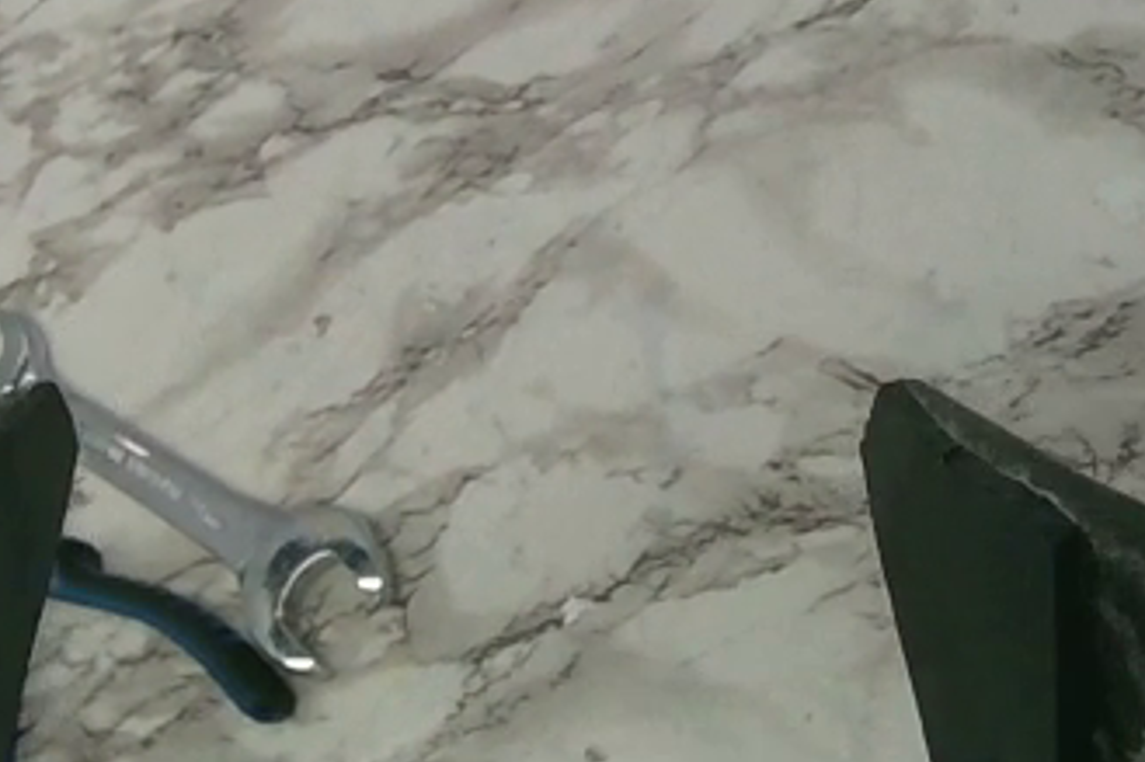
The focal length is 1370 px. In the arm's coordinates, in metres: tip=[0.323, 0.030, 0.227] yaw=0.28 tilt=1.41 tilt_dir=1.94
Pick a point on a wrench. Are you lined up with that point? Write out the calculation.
Wrench: pixel (269, 541)
Where the gripper would land if lowered vertically: (928, 721)
Gap right in the image ≈ -0.187 m
Gap up in the image ≈ 0.067 m
Image right, in the arm's axes = (cos(yaw), sin(yaw)) = (cos(0.28), sin(0.28)) = (0.961, 0.276)
Image up, in the arm's axes = (-sin(yaw), cos(yaw)) = (-0.276, 0.961)
Move = gap right * image right + gap up * image up = -0.187 * (0.961, 0.276) + 0.067 * (-0.276, 0.961) = (-0.198, 0.013) m
New position = tip + move = (0.323, 0.030) + (-0.198, 0.013) = (0.125, 0.043) m
Length of the move = sqrt((-0.198)^2 + 0.013^2) = 0.198 m
Lined up (within 0.02 m)? 0.198 >= 0.02, so no
